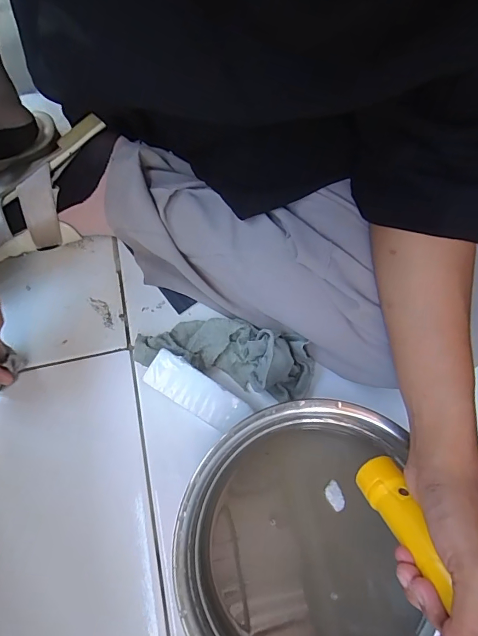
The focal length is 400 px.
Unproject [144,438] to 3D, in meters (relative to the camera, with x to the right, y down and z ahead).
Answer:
(-0.097, 0.124, 0.416)

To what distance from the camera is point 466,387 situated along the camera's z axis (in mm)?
276

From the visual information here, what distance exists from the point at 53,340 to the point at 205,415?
0.198 metres

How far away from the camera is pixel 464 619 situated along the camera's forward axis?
21.2 centimetres

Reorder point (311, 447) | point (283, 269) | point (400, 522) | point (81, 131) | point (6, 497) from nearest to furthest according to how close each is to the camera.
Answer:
point (400, 522) < point (283, 269) < point (6, 497) < point (81, 131) < point (311, 447)

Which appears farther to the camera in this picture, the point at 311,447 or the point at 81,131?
the point at 311,447

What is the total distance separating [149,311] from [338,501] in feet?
0.900

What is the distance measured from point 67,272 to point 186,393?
0.219 m

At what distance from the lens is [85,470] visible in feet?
1.343

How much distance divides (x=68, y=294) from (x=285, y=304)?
0.848 ft

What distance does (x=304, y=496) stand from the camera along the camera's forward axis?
604mm

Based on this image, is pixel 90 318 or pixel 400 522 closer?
pixel 400 522

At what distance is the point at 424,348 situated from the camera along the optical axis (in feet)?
0.935

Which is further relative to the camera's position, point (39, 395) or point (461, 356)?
point (39, 395)

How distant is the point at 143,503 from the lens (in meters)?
0.397

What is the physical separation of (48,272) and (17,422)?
0.567 ft

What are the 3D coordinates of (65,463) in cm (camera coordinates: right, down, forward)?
(-17.7, 14.8, 41.1)

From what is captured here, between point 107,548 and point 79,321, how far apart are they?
23.5 cm

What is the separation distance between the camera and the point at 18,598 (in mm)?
369

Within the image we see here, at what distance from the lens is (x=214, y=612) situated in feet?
1.036

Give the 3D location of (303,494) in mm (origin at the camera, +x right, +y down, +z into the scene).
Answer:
(97, 265, 606)

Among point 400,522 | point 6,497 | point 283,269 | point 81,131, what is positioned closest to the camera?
point 400,522

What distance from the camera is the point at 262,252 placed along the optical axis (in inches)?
14.46
